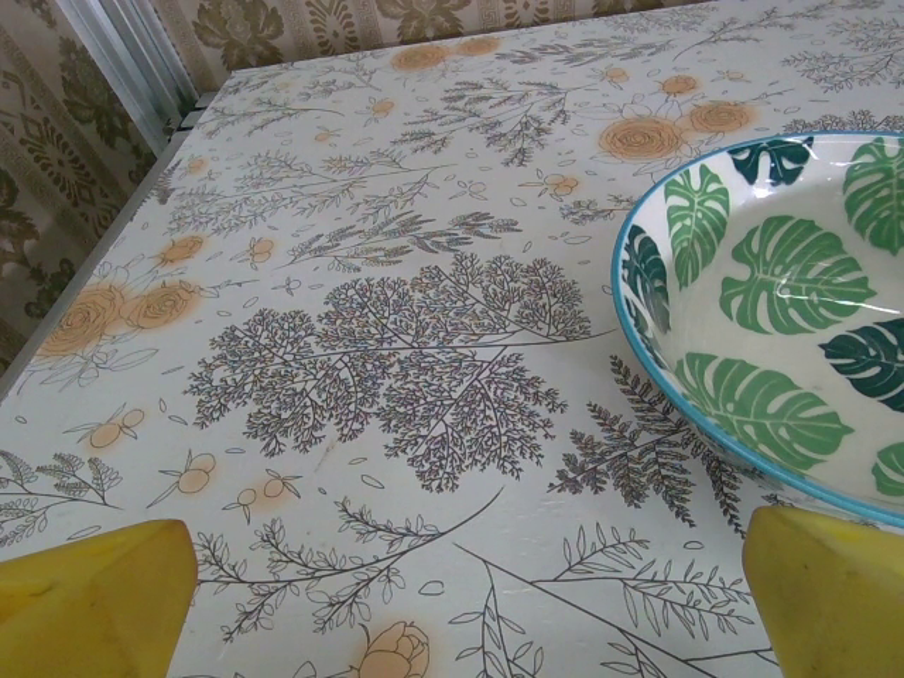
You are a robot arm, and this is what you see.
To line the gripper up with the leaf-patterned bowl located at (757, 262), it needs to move 10 centimeters to the right.
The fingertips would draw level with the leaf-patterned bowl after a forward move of 10 centimeters.
